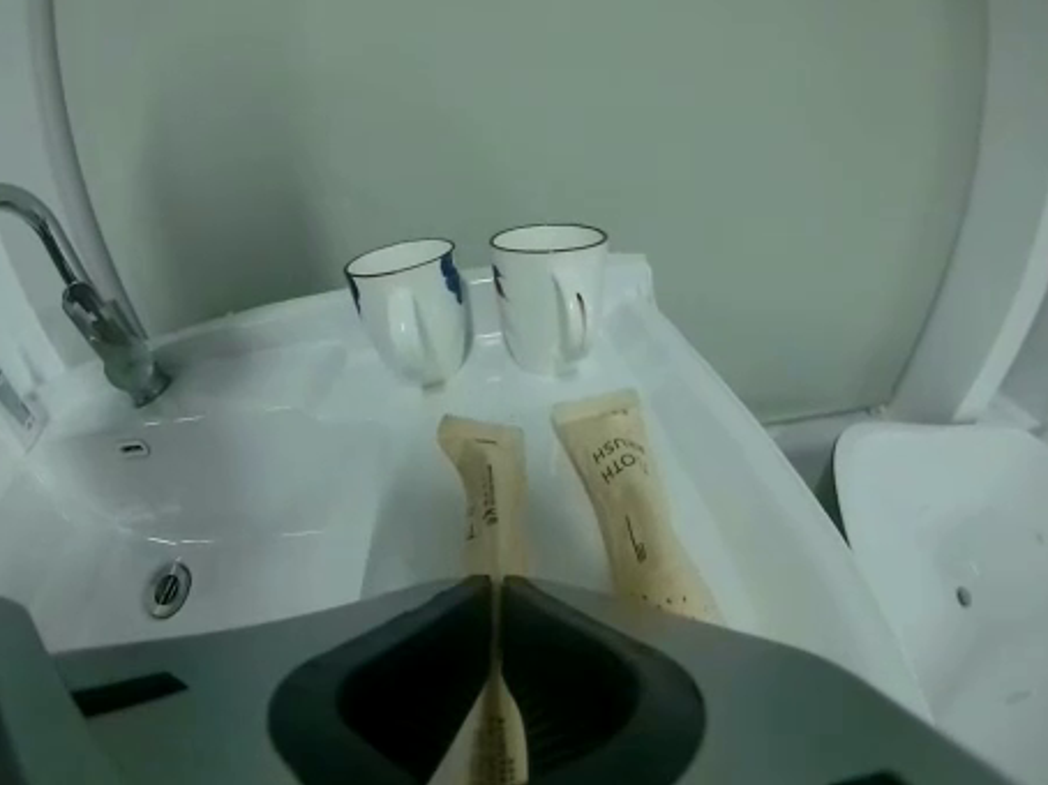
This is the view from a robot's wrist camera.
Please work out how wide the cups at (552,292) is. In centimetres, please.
about 6.2cm
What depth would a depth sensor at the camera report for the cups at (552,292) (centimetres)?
about 20.2cm
